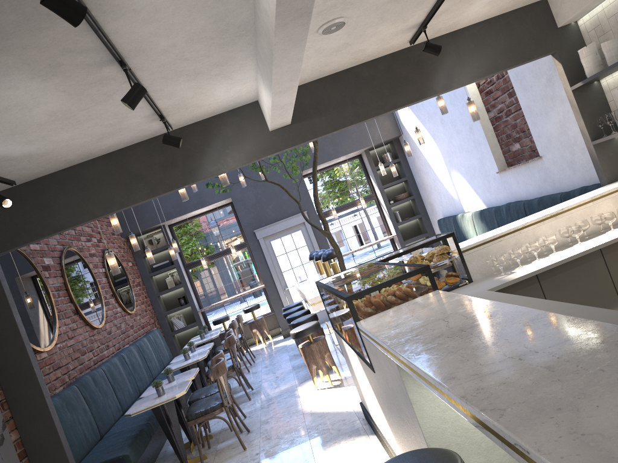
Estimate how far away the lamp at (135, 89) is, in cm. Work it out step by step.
Edges: (126, 68), (126, 106)
Actual size ≈ 22.0 cm
Size in the image = 106 - 68 = 38 px
Focal length ≈ 540 px
Distance from the camera = focal length · actual size / size in the image = 540 · 22.0 / 38 = 312.6 cm
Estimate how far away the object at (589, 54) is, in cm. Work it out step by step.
Edges: (579, 55), (597, 50)
Actual size ≈ 17.1 cm
Size in the image = √((597 - 579)² + (55 - 50)²) = 19 px
Distance from the camera = focal length · actual size / size in the image = 540 · 17.1 / 19 = 486.0 cm
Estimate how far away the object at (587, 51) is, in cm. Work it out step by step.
Edges: (578, 54), (597, 47)
Actual size ≈ 17.9 cm
Size in the image = √((597 - 578)² + (54 - 47)²) = 20 px
Distance from the camera = focal length · actual size / size in the image = 540 · 17.9 / 20 = 483.3 cm
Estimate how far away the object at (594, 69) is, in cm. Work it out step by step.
Edges: (584, 68), (603, 67)
Actual size ≈ 17.7 cm
Size in the image = √((603 - 584)² + (68 - 67)²) = 19 px
Distance from the camera = focal length · actual size / size in the image = 540 · 17.7 / 19 = 503.1 cm
